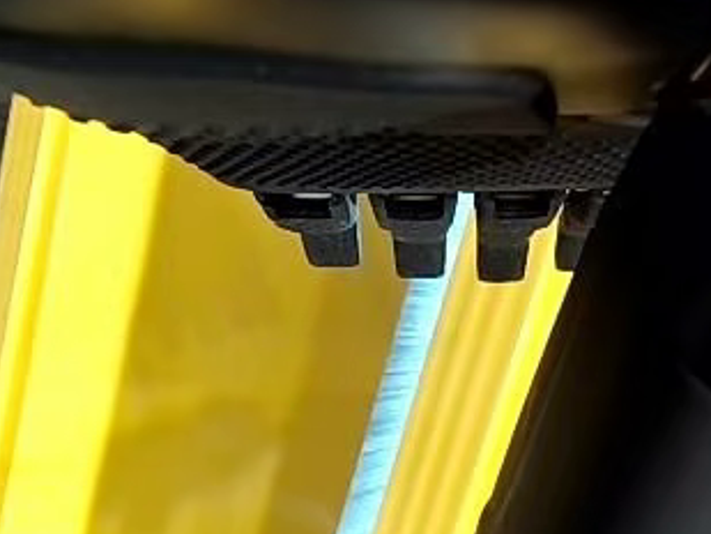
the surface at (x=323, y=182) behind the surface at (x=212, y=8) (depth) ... 0.039m
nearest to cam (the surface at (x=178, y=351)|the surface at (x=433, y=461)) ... the surface at (x=433, y=461)
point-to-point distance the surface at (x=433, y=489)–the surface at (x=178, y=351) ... 0.366m
